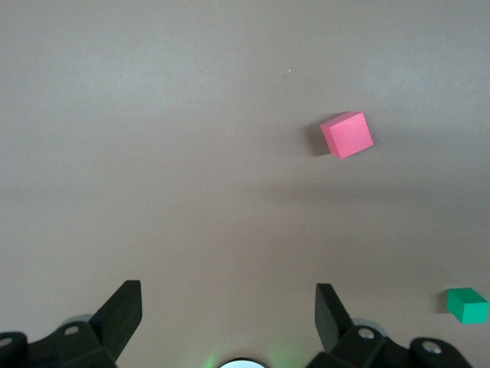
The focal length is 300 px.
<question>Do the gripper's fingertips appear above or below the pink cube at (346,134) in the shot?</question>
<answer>Below.</answer>
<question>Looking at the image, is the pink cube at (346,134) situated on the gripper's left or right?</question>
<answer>Right.</answer>
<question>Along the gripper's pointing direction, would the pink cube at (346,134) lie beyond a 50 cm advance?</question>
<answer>No.</answer>
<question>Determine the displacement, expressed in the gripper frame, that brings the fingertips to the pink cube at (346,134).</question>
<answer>17.5 cm to the right / 12.1 cm up / 34.1 cm forward.</answer>
